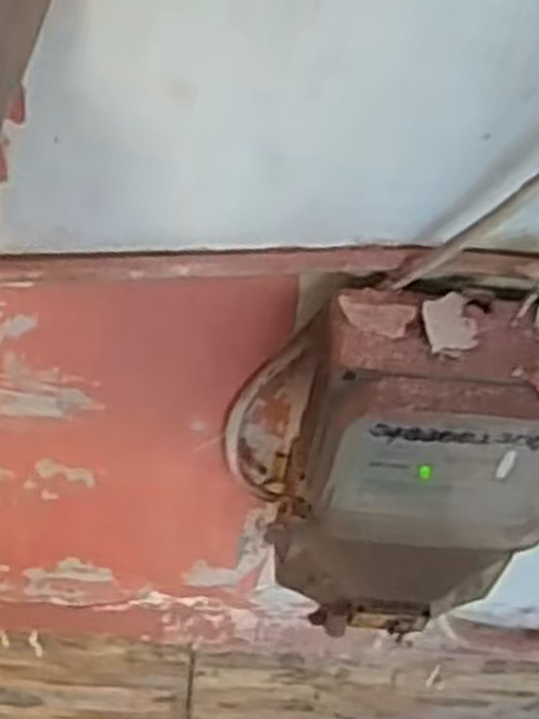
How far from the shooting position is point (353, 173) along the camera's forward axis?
1.364ft

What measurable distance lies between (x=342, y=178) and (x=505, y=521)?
20.0cm

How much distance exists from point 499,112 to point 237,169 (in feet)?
0.346

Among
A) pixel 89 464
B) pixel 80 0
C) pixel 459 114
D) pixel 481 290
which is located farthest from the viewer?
pixel 89 464

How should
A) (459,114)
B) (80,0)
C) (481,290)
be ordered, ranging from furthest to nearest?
(481,290)
(459,114)
(80,0)

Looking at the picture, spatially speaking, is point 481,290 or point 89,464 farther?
point 89,464

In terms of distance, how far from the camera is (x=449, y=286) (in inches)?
17.63

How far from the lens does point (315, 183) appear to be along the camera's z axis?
0.419 m

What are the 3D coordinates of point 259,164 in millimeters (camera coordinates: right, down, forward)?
(-5, -80, 413)

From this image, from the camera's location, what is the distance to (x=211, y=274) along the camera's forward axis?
0.441 meters

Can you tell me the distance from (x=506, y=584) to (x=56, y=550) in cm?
30.7

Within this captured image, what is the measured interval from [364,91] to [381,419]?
0.423 feet

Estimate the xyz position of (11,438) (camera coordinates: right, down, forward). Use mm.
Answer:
(-147, 45, 535)

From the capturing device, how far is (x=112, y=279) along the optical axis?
1.447 ft

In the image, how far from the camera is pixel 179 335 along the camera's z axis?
47.5cm

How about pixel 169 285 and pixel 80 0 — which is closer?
pixel 80 0

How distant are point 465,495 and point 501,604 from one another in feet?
0.729

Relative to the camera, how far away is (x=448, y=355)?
41.8 cm

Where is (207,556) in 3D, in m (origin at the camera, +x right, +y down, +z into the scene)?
(-0.041, 0.130, 0.623)

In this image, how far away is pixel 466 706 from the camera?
29.59 inches

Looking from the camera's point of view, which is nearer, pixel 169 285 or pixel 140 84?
pixel 140 84

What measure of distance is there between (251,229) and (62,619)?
366 millimetres

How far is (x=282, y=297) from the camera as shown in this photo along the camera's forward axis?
1.512ft
